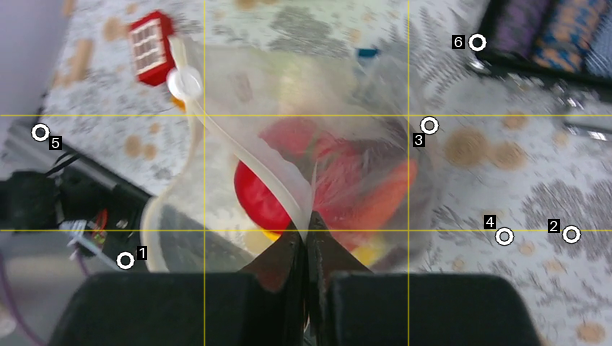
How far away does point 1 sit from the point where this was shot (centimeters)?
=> 51.6 cm.
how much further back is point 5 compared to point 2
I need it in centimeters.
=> 30.8 cm.
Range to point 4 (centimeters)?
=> 32.8 cm.
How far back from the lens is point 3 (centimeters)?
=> 35.7 cm.
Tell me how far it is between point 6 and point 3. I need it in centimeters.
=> 9.5 cm.
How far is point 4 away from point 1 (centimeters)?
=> 55.3 cm.
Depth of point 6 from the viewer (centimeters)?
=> 31.3 cm.
